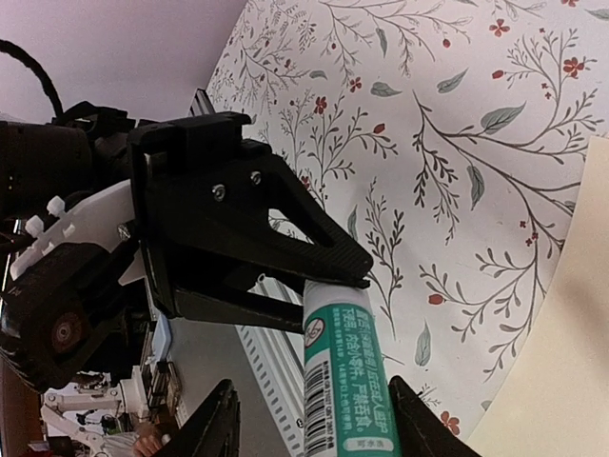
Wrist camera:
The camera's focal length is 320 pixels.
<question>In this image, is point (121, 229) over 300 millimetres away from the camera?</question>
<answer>No</answer>
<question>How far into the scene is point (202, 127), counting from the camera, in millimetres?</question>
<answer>129</answer>
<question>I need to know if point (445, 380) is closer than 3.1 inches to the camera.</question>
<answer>No</answer>
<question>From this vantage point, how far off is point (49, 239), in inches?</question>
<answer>3.8</answer>
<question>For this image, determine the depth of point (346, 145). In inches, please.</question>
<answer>10.5</answer>
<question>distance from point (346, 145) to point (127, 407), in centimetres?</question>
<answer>97.2</answer>
